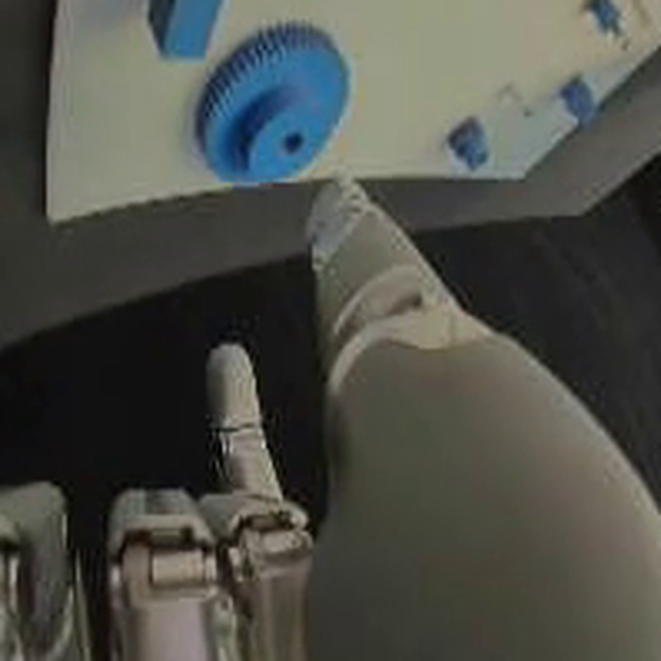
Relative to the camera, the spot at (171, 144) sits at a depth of 16.8 centimeters.
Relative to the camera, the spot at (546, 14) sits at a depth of 20.8 centimeters.
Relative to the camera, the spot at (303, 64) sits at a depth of 15.7 centimeters.
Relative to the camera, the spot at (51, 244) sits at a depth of 17.5 centimeters.
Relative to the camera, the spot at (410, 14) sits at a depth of 17.2 centimeters.
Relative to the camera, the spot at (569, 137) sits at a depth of 38.5 centimeters.
